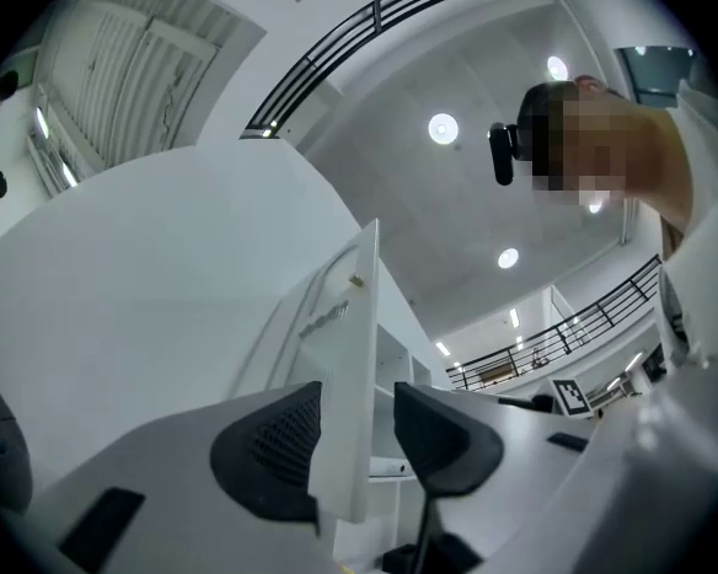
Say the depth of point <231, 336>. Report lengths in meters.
Roughly 0.562 meters from the viewpoint.

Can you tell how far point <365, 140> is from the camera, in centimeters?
Its depth is about 357.6 centimeters.

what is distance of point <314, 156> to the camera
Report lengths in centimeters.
Around 390.0 centimeters.

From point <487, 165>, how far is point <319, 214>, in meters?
~4.430 meters

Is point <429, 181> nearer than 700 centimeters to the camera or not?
yes

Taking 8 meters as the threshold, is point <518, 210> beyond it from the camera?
no

